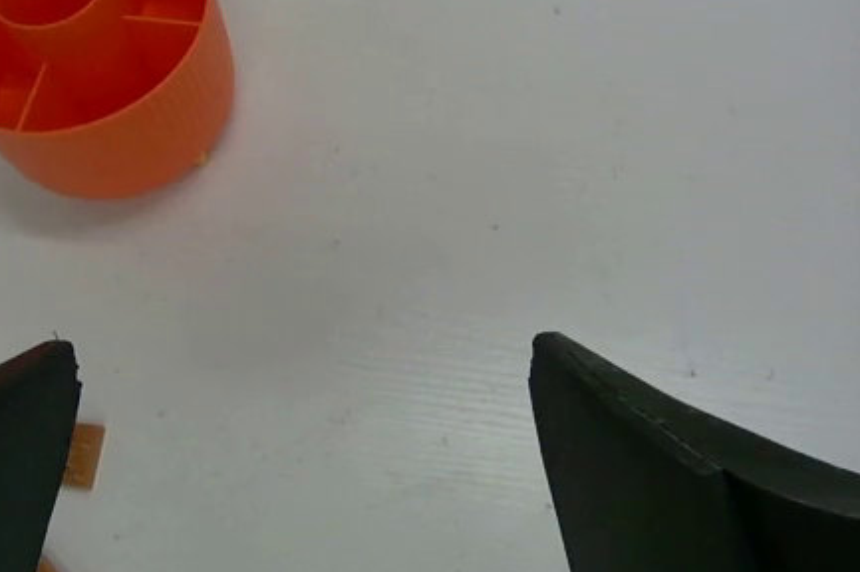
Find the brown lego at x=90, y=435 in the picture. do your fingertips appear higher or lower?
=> Higher.
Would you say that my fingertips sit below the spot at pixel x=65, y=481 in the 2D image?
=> No.
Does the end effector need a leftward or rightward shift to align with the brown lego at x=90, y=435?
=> Left.
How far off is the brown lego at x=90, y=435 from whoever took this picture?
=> 0.403 m.
